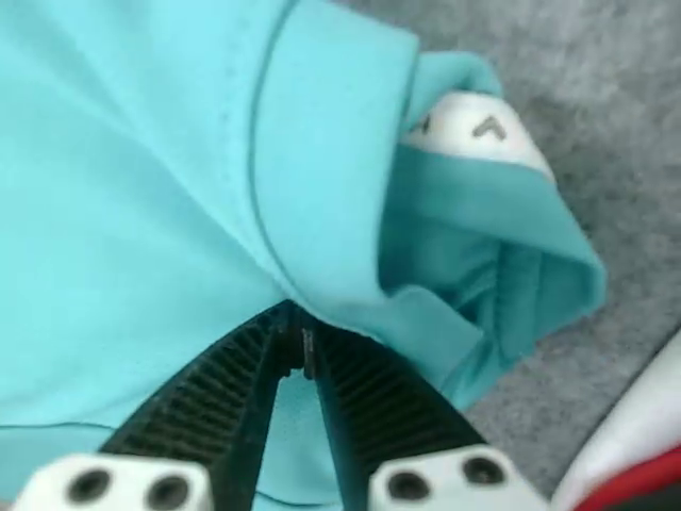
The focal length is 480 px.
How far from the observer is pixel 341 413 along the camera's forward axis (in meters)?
0.091

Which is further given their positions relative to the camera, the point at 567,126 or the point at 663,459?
the point at 663,459

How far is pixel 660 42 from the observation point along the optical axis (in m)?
0.077

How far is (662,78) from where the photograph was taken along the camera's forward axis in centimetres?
8.0

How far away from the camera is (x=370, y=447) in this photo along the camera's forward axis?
0.272ft

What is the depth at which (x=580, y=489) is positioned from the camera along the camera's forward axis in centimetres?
13.6

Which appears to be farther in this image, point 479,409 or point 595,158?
point 479,409

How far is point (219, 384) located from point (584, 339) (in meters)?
0.082

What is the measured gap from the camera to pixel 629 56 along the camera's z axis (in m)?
0.078

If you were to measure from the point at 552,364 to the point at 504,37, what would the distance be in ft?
0.253

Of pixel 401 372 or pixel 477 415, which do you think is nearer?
pixel 401 372

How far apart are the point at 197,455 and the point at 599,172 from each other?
8.7 centimetres

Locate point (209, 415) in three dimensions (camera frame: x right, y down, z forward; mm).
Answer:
(-23, 30, 89)

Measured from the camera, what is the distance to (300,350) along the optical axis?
120 mm

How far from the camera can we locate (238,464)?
0.284 ft

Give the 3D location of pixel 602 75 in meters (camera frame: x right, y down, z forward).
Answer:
(0.044, -0.029, 0.080)

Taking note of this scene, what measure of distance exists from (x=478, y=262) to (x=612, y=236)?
26 millimetres

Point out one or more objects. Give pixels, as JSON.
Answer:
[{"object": "white neck label", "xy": [472, 128]}, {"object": "teal shirt", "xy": [139, 192]}]
